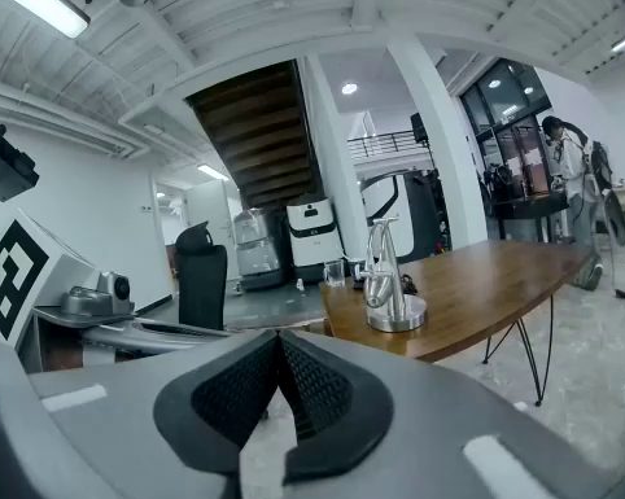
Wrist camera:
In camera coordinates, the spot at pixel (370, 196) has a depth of 1.87 meters.
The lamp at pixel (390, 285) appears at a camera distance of 0.41 meters.
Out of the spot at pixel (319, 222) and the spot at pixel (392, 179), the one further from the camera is the spot at pixel (319, 222).
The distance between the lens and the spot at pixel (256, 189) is 2.89 meters.
